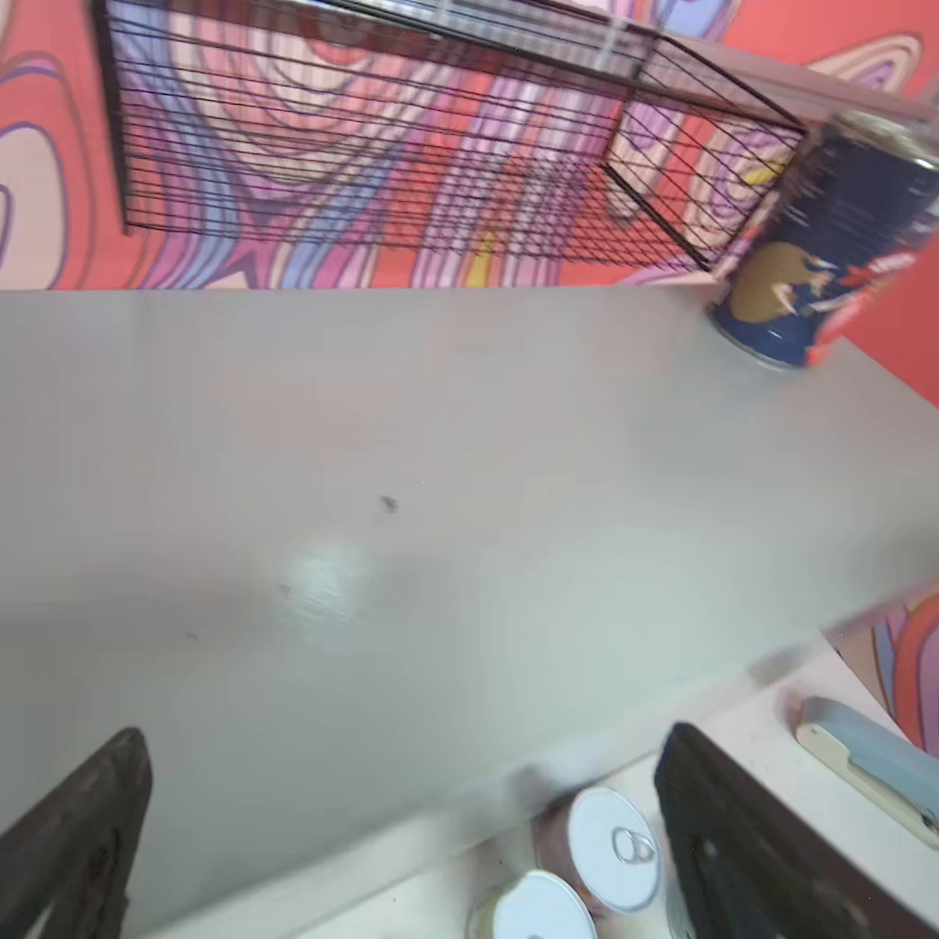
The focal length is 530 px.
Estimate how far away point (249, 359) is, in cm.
21.5
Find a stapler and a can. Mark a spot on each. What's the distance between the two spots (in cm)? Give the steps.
Stapler: pixel (933, 800), depth ≈ 49.0 cm
Can: pixel (876, 184), depth ≈ 25.1 cm
Offset in the image plane ≈ 49.9 cm
Depth offset = 49.0 − 25.1 = 23.9 cm
Distance = √(offset in the image plane² + depth offset²) = √(49.9² + 23.9²) = 55.3 cm
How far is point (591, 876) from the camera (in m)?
0.377
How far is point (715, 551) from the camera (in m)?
0.201
